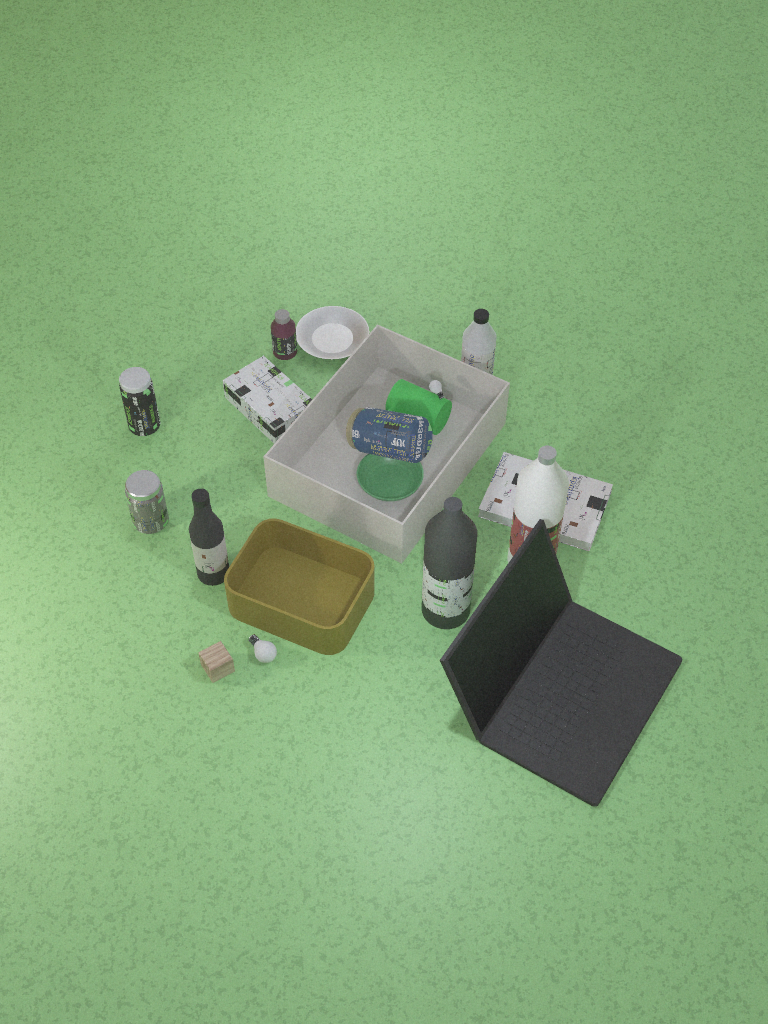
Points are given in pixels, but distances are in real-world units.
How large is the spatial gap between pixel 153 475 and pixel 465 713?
2.384ft

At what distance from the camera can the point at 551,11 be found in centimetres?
358.1

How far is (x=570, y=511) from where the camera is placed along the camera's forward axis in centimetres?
255.9

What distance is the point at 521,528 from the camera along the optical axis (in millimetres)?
2394

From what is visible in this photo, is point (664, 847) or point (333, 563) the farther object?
point (333, 563)

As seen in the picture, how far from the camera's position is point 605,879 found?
215.3cm

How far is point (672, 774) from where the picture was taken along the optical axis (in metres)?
2.26

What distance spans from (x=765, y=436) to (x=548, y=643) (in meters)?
0.68

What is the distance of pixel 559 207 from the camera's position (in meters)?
3.12

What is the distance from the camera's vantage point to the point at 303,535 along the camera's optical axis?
8.098 ft

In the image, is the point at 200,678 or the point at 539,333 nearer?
the point at 200,678

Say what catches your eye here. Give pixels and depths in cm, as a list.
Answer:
- box (266, 397): 269.4 cm
- jar (389, 434): 253.3 cm

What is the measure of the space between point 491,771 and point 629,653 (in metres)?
0.34

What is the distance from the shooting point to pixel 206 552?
240.4cm

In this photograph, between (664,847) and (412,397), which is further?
(412,397)

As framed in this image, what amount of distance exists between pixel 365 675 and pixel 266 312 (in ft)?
3.00

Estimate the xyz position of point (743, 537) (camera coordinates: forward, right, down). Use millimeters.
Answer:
(2555, 673, 48)

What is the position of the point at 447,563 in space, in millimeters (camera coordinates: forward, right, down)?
(2269, 106, 86)
